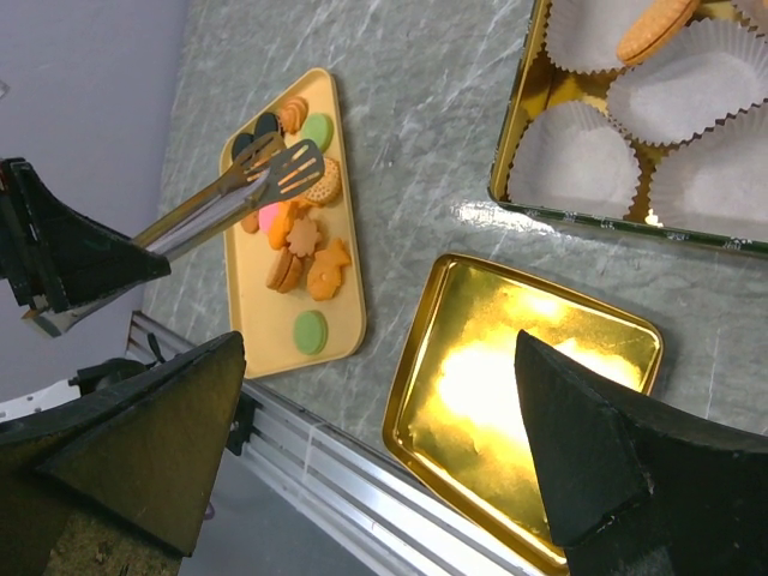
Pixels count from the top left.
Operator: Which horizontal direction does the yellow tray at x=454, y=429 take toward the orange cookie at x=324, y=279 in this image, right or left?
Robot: left
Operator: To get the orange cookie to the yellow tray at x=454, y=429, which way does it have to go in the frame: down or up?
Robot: down
